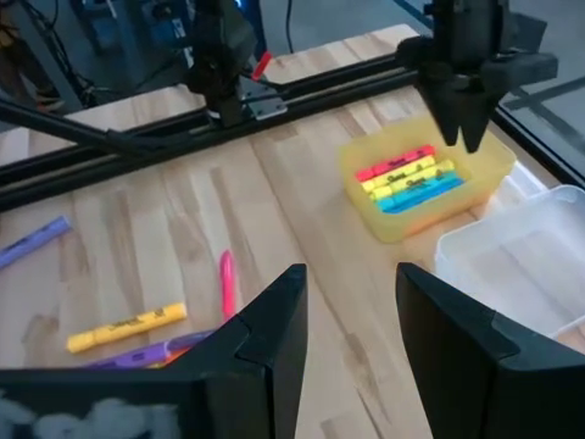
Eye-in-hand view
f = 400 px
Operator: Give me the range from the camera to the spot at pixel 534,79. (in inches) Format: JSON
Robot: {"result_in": 12.1}
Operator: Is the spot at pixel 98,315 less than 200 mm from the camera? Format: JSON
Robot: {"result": false}
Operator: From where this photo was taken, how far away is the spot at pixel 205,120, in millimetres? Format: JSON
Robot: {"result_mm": 622}
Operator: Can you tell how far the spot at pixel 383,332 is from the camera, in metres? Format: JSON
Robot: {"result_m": 0.402}
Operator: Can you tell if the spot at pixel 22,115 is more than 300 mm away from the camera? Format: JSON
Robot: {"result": true}
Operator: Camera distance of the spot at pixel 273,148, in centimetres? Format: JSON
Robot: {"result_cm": 59.2}
